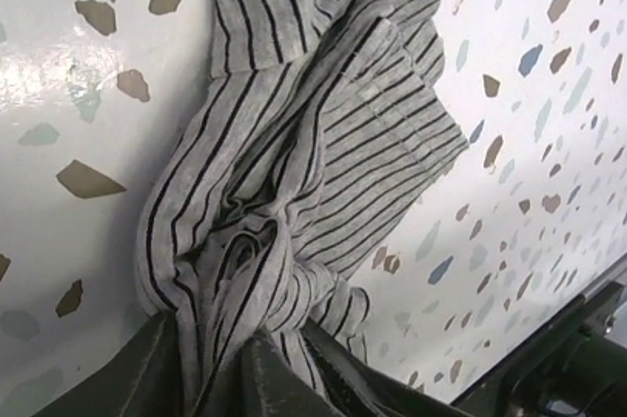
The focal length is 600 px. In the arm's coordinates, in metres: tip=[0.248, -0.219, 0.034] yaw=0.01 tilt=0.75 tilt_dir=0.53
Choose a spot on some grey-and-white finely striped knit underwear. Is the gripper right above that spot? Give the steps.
Grey-and-white finely striped knit underwear: pixel (308, 146)
Spot straight below the gripper: (151, 281)
Offset right in the picture ≈ 0.030 m
Offset up in the picture ≈ 0.041 m
Picture right, in the arm's axes = (cos(yaw), sin(yaw)) = (cos(0.01), sin(0.01)) = (1.000, 0.010)
Picture up, in the arm's axes = (-sin(yaw), cos(yaw)) = (-0.010, 1.000)
Move = offset right × picture right + offset up × picture up = 0.030 × (1.000, 0.010) + 0.041 × (-0.010, 1.000) = (0.030, 0.041) m
Goal = tip + move = (0.248, -0.219) + (0.030, 0.041) = (0.278, -0.178) m
Distance to move = √(0.030² + 0.041²) = 0.051 m
Lined up (within 0.02 m)? 0.051 ≥ 0.02, so no
